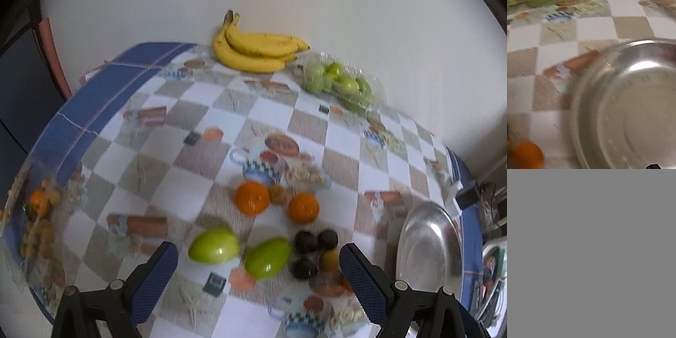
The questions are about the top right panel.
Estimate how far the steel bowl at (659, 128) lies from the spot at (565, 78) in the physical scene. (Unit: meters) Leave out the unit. 0.144
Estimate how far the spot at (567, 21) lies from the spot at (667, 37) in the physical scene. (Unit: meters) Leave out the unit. 0.179
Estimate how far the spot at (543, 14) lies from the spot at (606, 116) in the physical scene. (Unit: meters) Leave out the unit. 0.247
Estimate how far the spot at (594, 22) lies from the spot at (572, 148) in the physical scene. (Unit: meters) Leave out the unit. 0.222
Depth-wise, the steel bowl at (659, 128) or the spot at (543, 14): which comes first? steel bowl at (659, 128)
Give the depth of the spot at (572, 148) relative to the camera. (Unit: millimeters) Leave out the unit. 211
